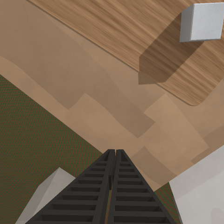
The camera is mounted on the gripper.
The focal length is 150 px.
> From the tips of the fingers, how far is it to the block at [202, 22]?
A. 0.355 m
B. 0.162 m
B
